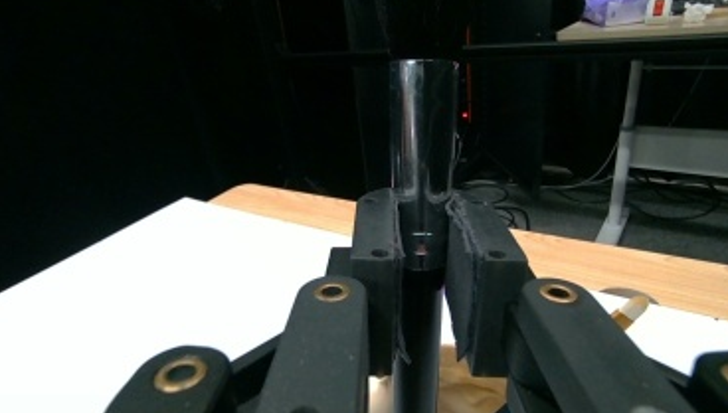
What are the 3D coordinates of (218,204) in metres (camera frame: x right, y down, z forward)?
(-0.203, -0.003, 0.612)

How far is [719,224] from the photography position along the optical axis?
57.67 inches

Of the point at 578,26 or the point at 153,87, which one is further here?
the point at 153,87

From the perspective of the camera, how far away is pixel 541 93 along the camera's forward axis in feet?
4.698

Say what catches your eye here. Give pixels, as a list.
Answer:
- glossy black brush handle (422, 123)

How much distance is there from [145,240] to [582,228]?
150.2 centimetres

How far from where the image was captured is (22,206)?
96.9 cm

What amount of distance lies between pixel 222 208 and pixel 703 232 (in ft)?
5.346

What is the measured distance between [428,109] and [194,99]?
1.382m

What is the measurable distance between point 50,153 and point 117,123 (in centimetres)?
17.7

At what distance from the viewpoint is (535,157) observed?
62.52 inches

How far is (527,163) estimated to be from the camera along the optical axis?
63.97 inches

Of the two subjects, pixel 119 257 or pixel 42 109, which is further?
pixel 42 109

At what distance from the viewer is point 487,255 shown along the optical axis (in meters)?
0.076

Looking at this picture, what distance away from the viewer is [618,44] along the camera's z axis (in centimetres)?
84.2

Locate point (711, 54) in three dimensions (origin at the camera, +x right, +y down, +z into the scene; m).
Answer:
(0.654, -0.287, 0.778)

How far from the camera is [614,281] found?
34.7 centimetres

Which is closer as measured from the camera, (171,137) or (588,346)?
(588,346)
